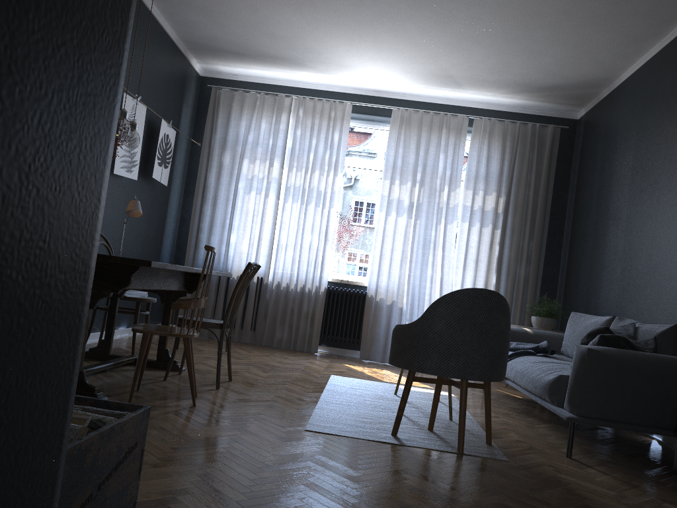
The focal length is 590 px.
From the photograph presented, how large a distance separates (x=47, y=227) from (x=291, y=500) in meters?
1.39

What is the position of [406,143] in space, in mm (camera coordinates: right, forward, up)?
(737, 6373, 1306)

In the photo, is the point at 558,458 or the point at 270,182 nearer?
the point at 558,458

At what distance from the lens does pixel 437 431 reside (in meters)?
3.26

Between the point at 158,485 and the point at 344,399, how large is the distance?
204 cm

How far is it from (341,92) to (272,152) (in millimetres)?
1067

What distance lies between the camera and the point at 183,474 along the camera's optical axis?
2033 mm

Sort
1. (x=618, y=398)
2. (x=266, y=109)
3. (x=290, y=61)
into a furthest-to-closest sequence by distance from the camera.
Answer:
(x=266, y=109) → (x=290, y=61) → (x=618, y=398)

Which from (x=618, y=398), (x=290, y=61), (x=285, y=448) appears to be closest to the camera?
(x=285, y=448)

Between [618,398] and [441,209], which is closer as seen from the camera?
[618,398]

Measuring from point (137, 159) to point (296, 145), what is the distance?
190cm

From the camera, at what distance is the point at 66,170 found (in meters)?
0.87

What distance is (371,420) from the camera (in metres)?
3.32

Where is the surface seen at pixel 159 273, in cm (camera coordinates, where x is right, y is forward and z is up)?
(-108, 351, -6)

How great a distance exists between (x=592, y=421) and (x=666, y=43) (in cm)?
320

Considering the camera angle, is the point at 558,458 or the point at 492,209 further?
the point at 492,209

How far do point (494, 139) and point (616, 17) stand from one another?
2.07m

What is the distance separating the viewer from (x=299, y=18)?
509 cm

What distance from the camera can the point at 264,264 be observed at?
6.46m

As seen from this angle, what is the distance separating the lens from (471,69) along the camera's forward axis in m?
5.67

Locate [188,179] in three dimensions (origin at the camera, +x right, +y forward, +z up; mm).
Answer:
(-1720, 6705, 958)

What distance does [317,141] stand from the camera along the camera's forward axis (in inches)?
253

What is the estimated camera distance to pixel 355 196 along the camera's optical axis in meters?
6.80
